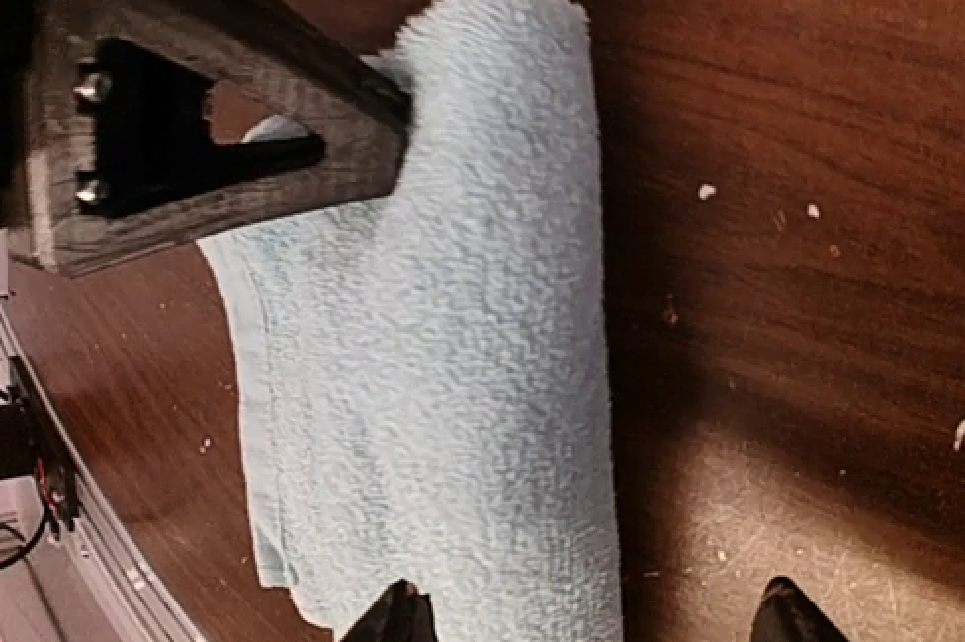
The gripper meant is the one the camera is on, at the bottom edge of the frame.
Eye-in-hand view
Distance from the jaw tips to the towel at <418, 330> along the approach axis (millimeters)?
42

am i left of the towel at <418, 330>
nope

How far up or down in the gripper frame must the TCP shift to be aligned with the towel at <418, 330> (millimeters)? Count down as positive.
-26

